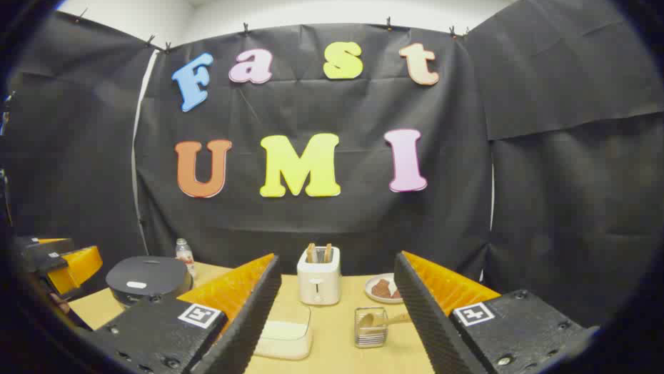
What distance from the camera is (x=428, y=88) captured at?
3.241 ft

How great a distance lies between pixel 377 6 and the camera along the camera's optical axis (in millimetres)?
1049

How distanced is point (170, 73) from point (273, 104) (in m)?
0.764

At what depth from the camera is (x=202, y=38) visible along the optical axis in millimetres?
1063

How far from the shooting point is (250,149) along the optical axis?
3.255 feet

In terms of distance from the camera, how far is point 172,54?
96.8 centimetres

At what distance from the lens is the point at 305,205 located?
38.76 inches

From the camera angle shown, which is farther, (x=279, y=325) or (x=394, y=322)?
(x=279, y=325)

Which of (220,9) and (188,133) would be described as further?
(220,9)

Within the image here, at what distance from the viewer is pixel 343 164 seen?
0.986 metres

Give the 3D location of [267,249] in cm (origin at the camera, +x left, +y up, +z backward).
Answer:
(29.1, -32.7, -97.8)

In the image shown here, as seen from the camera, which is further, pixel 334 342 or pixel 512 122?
pixel 512 122

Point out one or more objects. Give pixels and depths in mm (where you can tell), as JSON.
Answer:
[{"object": "small bottle", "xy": [183, 252], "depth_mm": 692}, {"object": "rice cooker", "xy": [148, 278]}, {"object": "white toaster", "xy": [318, 276], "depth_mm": 637}, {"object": "clear chopstick holder", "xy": [370, 330]}]

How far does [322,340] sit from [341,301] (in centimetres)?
22.0

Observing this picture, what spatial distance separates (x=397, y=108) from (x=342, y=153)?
36.4 cm

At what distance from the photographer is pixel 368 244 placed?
0.967m

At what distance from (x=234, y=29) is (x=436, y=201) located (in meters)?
1.650

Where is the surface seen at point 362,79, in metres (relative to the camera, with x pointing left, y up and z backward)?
(-0.151, 0.603, -1.015)
